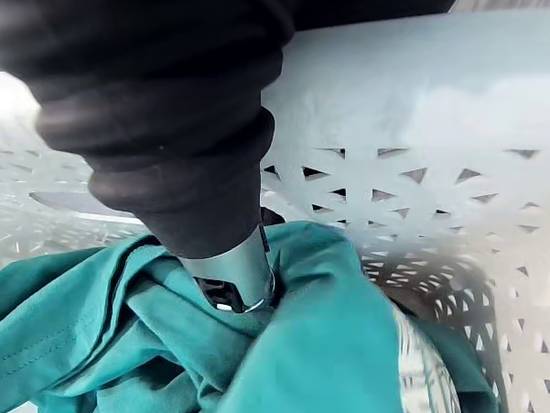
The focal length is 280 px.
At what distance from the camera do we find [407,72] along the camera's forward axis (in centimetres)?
6.2

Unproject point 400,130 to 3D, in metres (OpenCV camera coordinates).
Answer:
(0.033, -0.020, 0.075)

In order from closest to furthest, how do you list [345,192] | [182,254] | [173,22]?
[173,22], [182,254], [345,192]

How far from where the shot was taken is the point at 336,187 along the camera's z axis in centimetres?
9.6

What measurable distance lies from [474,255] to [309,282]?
9.3 cm

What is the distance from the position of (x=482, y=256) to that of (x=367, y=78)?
0.393 feet

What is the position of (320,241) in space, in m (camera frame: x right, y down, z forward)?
(0.019, 0.014, 0.114)

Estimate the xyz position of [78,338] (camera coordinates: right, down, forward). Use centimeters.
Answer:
(-8.5, 5.7, 11.6)

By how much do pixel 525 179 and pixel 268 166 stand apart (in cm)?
7.9

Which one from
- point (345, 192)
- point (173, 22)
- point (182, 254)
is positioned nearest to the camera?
point (173, 22)

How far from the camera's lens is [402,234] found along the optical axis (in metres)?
0.126

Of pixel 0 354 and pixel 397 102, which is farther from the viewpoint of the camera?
pixel 0 354

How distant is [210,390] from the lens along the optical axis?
0.091 meters

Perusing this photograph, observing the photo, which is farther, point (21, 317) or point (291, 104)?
point (21, 317)

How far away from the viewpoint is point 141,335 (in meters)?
0.106

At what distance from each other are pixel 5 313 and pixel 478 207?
212 mm

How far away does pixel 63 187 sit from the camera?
0.136 m

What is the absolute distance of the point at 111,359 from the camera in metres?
0.107

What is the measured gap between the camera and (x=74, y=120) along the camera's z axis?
4.3 centimetres

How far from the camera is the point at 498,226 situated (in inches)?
4.39

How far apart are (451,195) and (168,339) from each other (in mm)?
111

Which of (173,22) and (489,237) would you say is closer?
(173,22)
